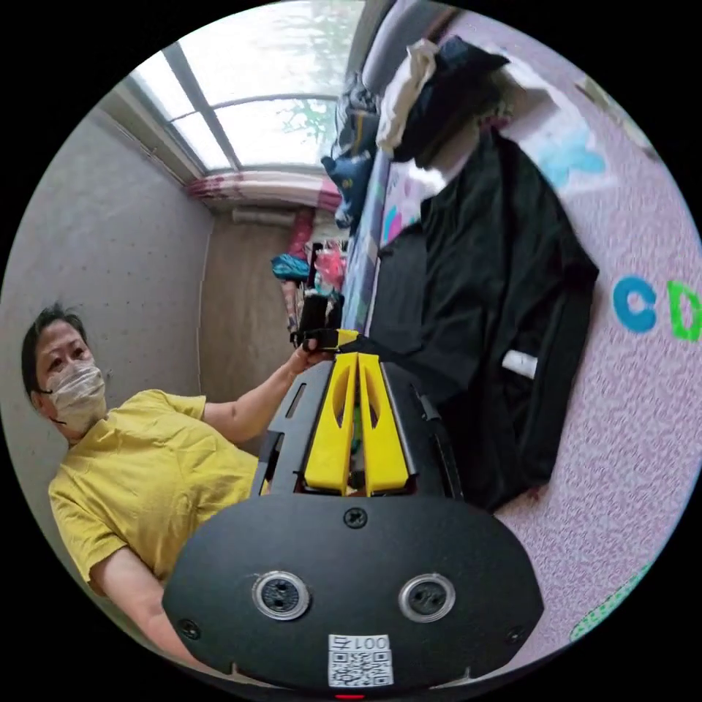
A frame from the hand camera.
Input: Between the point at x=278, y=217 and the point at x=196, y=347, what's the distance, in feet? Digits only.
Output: 7.6
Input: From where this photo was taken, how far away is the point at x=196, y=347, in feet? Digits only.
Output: 8.9
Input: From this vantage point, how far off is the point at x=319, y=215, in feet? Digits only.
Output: 7.1
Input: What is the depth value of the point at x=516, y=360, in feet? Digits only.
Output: 0.7
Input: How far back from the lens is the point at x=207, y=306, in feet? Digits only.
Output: 8.7
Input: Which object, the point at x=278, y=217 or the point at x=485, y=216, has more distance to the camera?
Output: point at x=278, y=217
